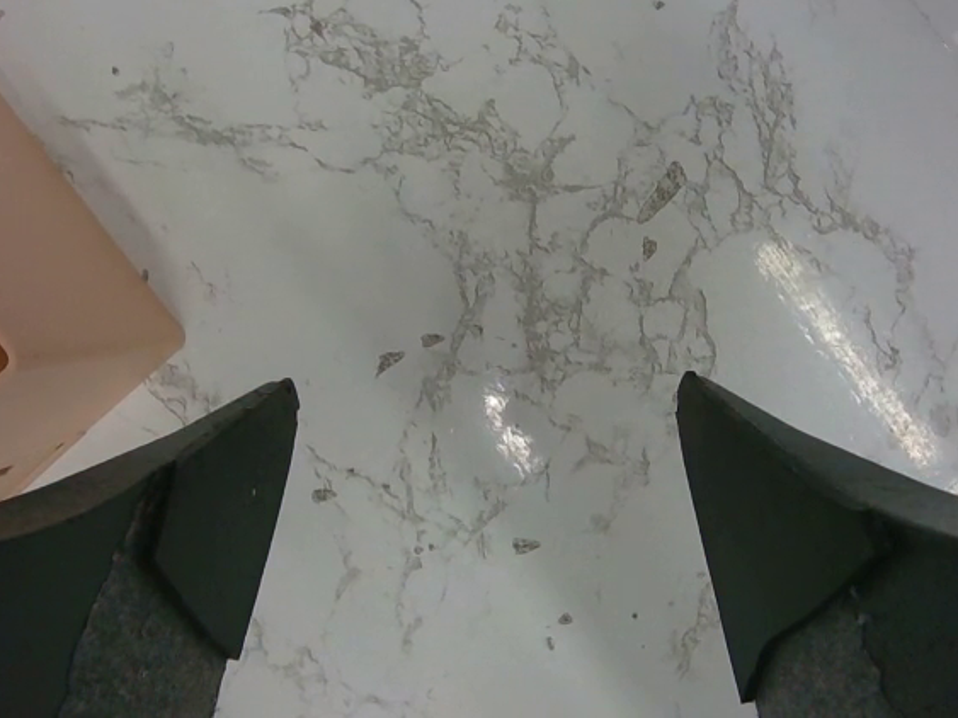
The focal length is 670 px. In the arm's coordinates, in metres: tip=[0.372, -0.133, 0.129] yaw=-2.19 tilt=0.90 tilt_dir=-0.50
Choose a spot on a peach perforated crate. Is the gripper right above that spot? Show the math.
Peach perforated crate: pixel (51, 327)
Where the gripper would land: (533, 362)
Error right in the image ~ -0.149 m
Error up in the image ~ 0.016 m
Image right, in the arm's axes = (cos(yaw), sin(yaw)) = (cos(-2.19), sin(-2.19)) = (-0.580, -0.814)
Image up, in the arm's axes = (-sin(yaw), cos(yaw)) = (0.814, -0.580)
Move = error right * image right + error up * image up = -0.149 * (-0.580, -0.814) + 0.016 * (0.814, -0.580) = (0.099, 0.112) m
New position = tip + move = (0.372, -0.133) + (0.099, 0.112) = (0.471, -0.021) m
Length of the move = sqrt(0.099**2 + 0.112**2) = 0.149 m
Lined up (within 0.02 m)? 0.149 >= 0.02, so no
